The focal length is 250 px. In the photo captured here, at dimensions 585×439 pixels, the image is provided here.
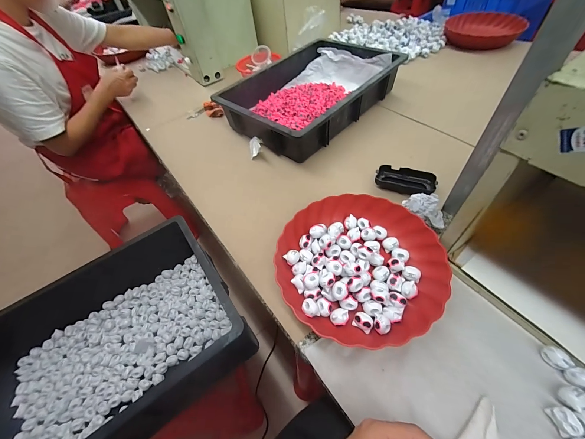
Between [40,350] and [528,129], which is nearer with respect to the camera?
[528,129]

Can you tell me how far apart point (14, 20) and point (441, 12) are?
190.5 centimetres

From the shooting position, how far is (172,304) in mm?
637

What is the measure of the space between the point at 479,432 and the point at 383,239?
0.253 m

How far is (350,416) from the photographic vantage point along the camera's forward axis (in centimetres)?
29.4

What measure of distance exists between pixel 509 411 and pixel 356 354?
6.79 inches

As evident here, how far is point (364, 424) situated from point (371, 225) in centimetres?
27.8

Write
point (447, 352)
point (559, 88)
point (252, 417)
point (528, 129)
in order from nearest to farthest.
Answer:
point (559, 88), point (528, 129), point (447, 352), point (252, 417)

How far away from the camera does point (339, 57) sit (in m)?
0.760

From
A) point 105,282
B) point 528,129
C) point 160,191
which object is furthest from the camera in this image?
point 160,191

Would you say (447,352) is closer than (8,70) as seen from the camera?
Yes

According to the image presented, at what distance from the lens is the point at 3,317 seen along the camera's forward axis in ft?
1.719

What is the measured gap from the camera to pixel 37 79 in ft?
2.209

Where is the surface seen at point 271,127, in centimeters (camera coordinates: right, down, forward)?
(-4.4, -19.6, 53.0)

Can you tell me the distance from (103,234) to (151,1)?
1076mm

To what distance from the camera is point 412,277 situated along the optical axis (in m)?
0.368

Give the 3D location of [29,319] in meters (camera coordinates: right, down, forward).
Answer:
(-0.602, 0.228, 0.567)

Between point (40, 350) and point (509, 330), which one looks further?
point (40, 350)

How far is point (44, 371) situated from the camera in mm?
574

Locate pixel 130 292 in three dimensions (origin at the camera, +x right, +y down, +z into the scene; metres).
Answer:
(-0.429, 0.192, 0.655)

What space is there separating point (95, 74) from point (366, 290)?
3.621 ft

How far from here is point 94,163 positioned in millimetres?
917

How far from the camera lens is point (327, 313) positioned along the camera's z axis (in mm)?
350
